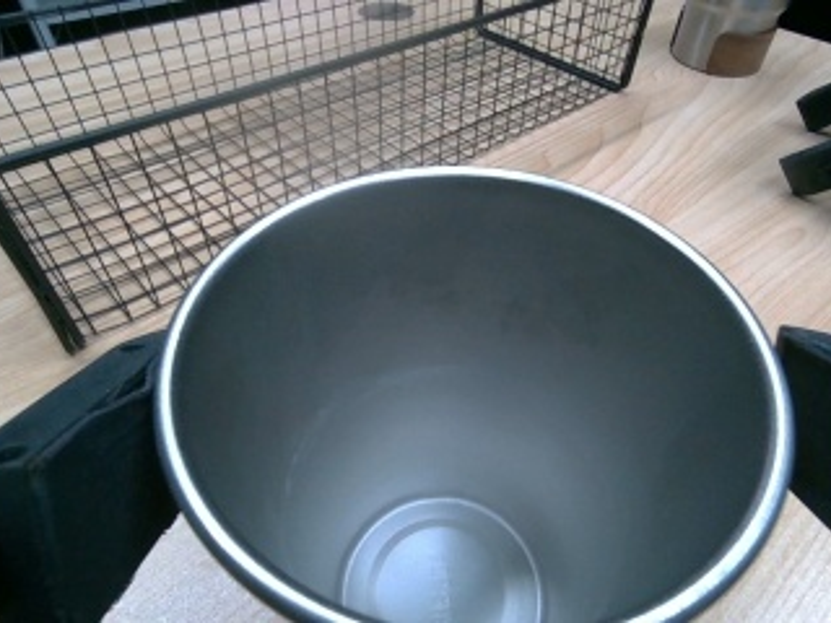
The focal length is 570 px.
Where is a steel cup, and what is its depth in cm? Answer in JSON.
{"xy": [468, 390], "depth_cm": 14.4}
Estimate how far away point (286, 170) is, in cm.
31.0
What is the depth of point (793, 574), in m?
0.168
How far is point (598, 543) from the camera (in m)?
0.112
